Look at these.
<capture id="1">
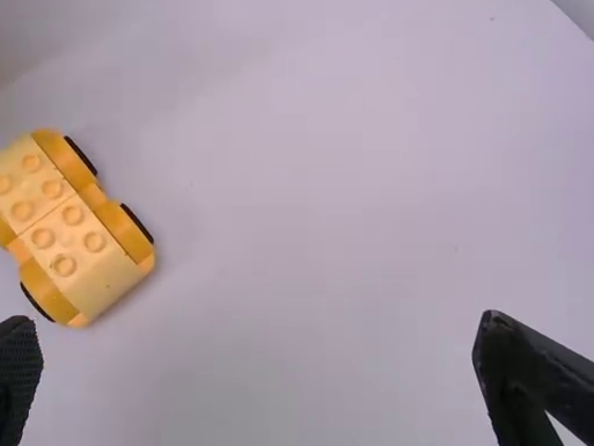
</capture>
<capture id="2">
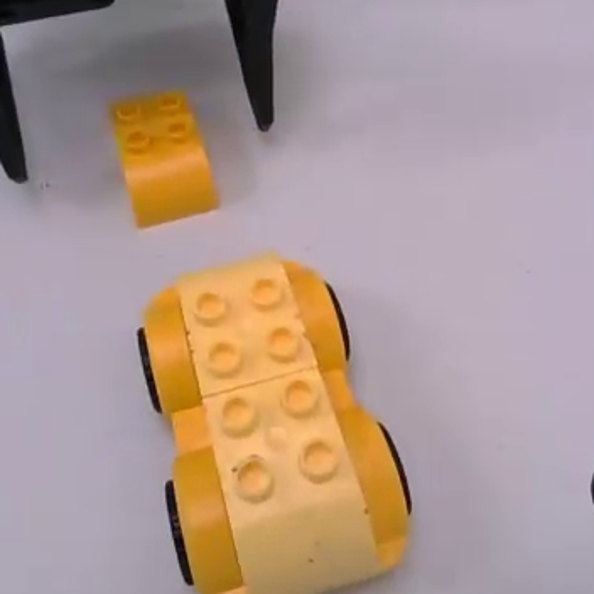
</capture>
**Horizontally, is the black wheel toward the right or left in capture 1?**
left

